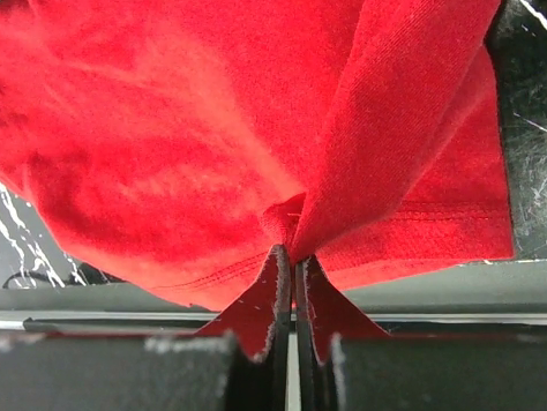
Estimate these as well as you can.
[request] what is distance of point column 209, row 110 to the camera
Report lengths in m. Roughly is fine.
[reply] That's 0.25 metres.
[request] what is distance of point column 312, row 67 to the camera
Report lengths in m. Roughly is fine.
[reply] That's 0.21 metres.
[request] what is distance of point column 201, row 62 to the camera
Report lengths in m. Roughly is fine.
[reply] That's 0.23 metres.
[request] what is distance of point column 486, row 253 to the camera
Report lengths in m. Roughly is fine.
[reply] That's 0.20 metres.
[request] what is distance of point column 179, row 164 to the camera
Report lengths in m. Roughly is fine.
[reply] That's 0.28 metres.
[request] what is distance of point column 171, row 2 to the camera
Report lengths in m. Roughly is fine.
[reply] That's 0.23 metres.
